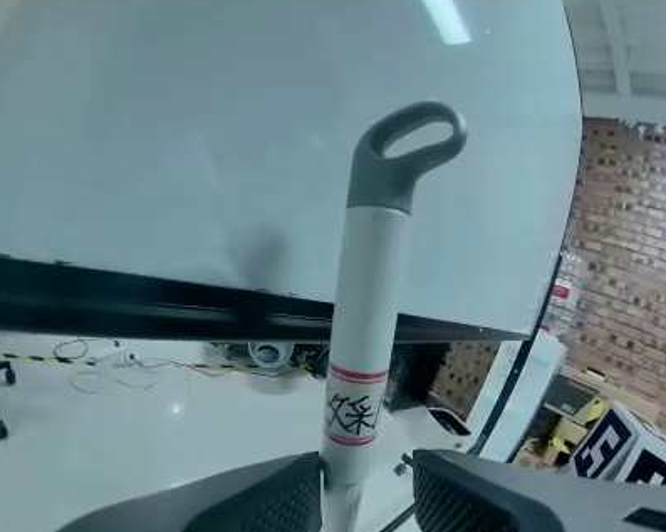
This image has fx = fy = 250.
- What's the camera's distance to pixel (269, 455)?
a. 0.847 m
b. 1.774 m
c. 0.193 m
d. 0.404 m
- a. 0.847 m
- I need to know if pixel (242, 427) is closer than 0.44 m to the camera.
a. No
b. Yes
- a. No
